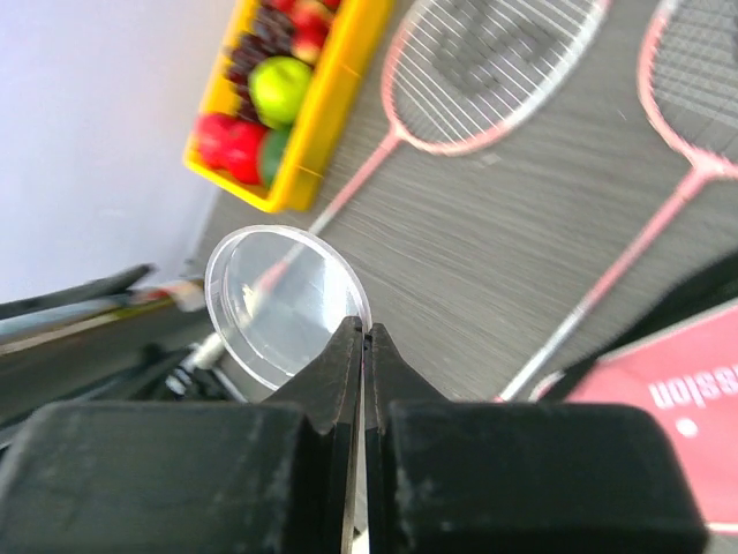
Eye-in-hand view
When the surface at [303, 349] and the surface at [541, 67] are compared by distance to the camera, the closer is the surface at [303, 349].
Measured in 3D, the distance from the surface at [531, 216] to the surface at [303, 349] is 28 centimetres.
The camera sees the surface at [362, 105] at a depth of 53 centimetres.
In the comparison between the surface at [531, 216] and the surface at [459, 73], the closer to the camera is the surface at [531, 216].
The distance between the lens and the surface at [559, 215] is 36 centimetres.
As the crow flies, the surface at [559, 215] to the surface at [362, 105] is 28 centimetres.
